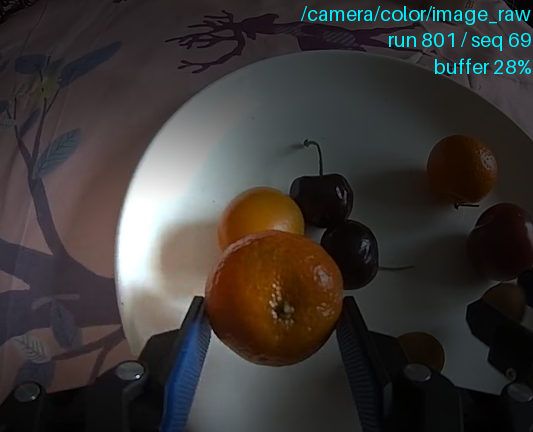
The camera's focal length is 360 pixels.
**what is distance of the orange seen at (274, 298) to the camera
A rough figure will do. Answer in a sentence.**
From where the picture was taken, the orange seen at (274, 298) is about 10 centimeters away.

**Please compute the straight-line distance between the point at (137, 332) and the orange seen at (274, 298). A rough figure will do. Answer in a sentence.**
The distance from the point at (137, 332) to the orange seen at (274, 298) is 6 centimeters.

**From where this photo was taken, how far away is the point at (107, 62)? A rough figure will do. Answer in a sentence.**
Looking through the camera, the point at (107, 62) is about 25 centimeters away.

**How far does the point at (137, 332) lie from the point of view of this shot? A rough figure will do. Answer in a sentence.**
From the viewpoint of this photo, the point at (137, 332) is 12 centimeters away.

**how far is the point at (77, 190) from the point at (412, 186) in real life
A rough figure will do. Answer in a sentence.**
The distance of the point at (412, 186) from the point at (77, 190) is about 20 centimeters.

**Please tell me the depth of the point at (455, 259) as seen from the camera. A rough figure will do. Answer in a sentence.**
The distance between the lens and the point at (455, 259) is 17 centimeters.

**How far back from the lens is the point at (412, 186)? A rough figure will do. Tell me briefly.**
The point at (412, 186) is at a depth of 19 centimeters.

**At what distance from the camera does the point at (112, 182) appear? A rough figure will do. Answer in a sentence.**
Relative to the camera, the point at (112, 182) sits at a depth of 19 centimeters.

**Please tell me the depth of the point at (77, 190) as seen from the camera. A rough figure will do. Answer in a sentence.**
The photo places the point at (77, 190) at a depth of 19 centimeters.

